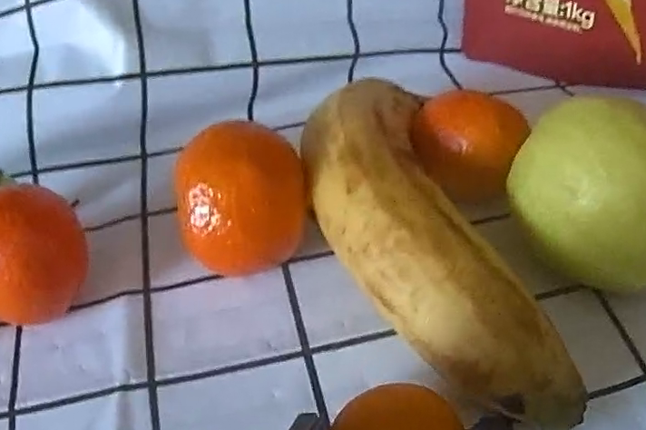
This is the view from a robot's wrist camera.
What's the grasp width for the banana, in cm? 3.5 cm, roughly.
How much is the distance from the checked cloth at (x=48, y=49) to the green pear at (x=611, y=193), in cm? My estimate is 21.8 cm.
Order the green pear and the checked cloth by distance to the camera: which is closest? The closer one is the green pear.
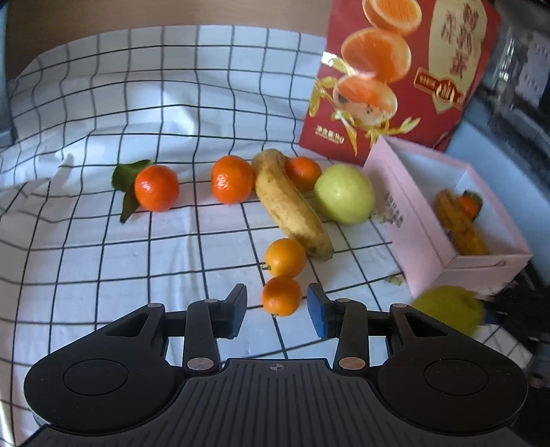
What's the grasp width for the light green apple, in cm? 6.3 cm, roughly.
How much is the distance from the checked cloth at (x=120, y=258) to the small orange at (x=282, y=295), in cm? My estimate is 14.4 cm.
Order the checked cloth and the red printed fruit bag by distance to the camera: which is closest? The closer one is the checked cloth.
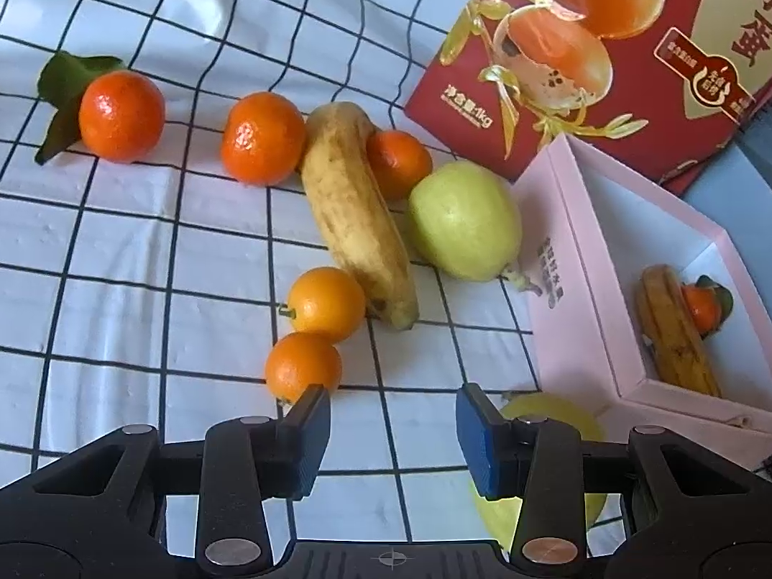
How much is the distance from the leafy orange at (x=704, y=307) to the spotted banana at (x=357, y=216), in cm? My estimate is 28.8 cm.
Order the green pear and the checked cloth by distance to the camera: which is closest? The closer one is the checked cloth.
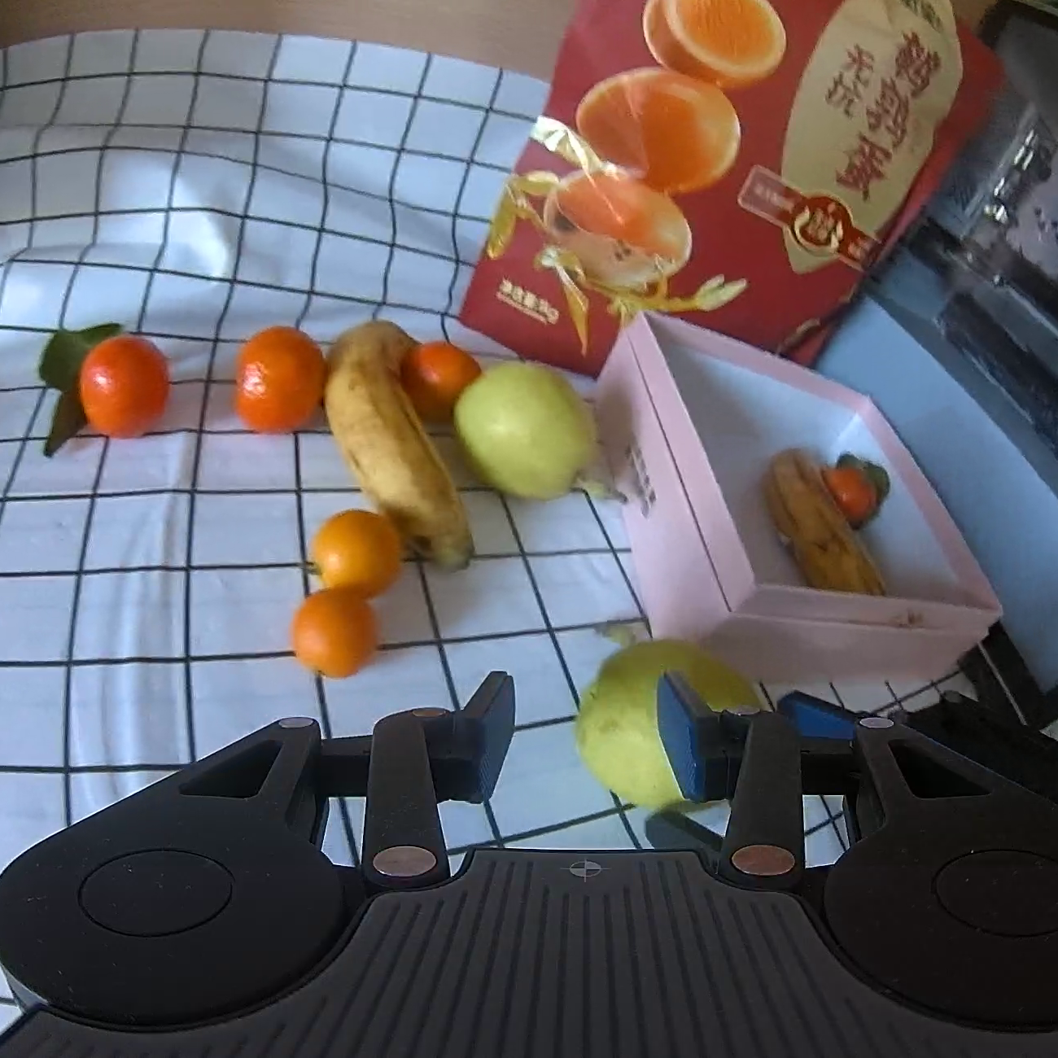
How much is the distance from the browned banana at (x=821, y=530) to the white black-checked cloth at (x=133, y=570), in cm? My estimate is 33.2 cm.
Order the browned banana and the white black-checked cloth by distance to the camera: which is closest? The closer one is the white black-checked cloth.
